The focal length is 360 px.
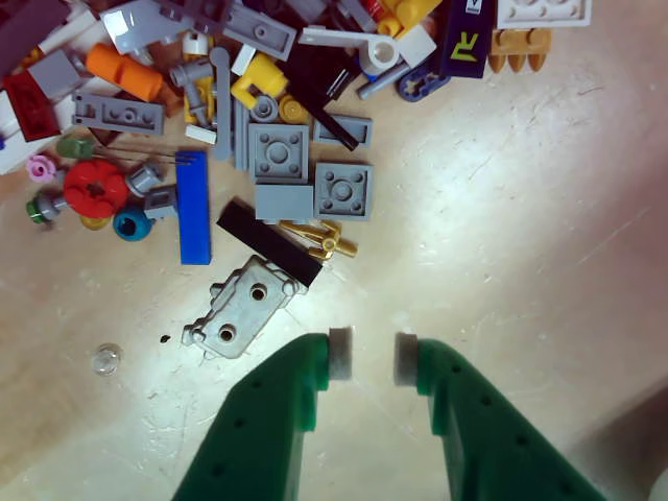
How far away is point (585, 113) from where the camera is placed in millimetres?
153

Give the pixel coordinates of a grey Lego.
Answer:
(242, 305)

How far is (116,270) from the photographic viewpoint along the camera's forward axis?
0.173 meters

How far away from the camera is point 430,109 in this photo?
15.5 cm

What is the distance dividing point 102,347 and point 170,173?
0.318 feet

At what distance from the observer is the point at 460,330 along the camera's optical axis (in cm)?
17.9

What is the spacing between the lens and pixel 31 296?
0.180 metres

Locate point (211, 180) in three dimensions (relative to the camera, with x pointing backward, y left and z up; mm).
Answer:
(-161, 54, 34)

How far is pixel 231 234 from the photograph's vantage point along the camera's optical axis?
166 mm

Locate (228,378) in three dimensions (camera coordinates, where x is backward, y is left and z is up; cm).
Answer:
(-18.4, 5.3, -6.2)

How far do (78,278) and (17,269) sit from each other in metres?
0.032

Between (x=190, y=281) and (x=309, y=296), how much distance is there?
0.187ft

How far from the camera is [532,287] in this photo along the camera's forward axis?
0.567ft

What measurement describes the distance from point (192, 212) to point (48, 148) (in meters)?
0.068

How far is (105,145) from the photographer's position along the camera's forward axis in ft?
0.521
